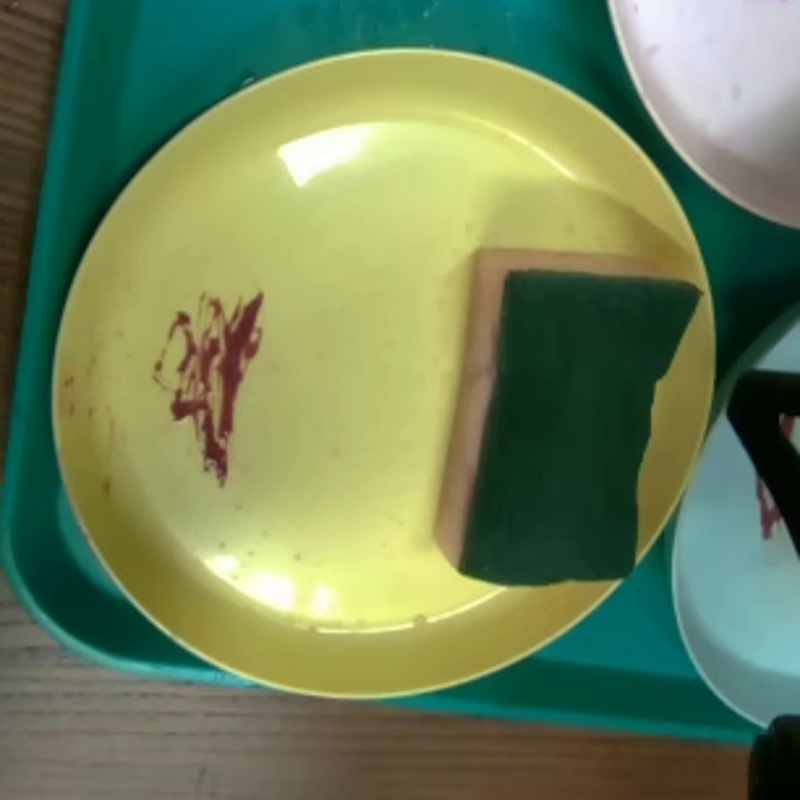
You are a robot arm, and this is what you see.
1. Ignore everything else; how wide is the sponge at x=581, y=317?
~2.1 inches
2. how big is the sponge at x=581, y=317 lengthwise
~3.8 inches
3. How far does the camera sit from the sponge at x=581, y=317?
~8.7 inches
